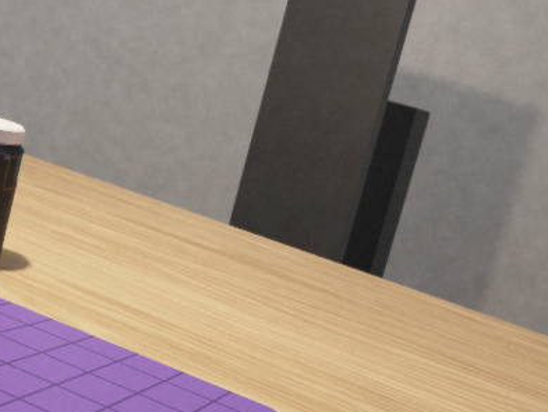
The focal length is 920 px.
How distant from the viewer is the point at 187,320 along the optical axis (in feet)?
2.701

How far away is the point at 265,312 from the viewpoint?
929 mm

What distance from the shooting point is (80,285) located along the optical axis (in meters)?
0.840

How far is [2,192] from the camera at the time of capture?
0.797 metres

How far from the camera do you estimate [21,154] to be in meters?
0.811

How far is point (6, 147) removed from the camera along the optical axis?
791mm
